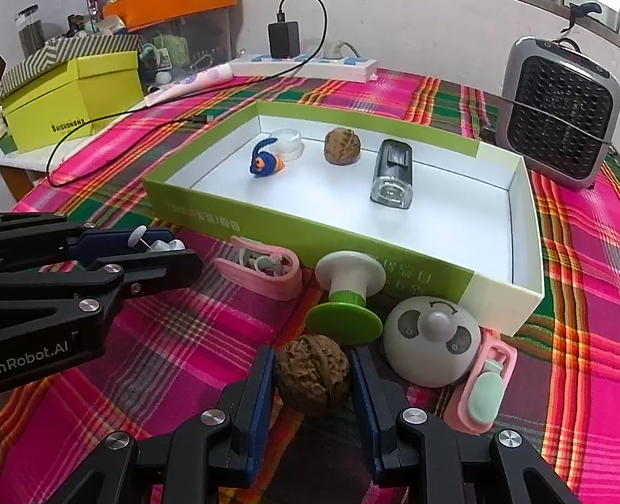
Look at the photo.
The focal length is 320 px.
Tell me if the white-and-green spool located at column 348, row 295 is nearer to the camera than 6.3 centimeters.
=> No
From the camera, how far is the white dome toy located at column 431, row 342?
=> 12.4 centimeters
The box located at column 207, row 217 — depth?
=> 18.2 centimeters
Is the pink clip case located at column 260, row 267 located more distant from the camera compared to the black bike light located at column 392, row 173?
=> No
Quick one: depth of the brown walnut located at column 314, row 381?
=> 10.1 centimeters
Find the depth of the grey fan heater located at column 561, row 118.
=> 20.0 centimeters
I'd like the distance from the camera to the spot at column 375, row 379.
=> 9.2 centimeters
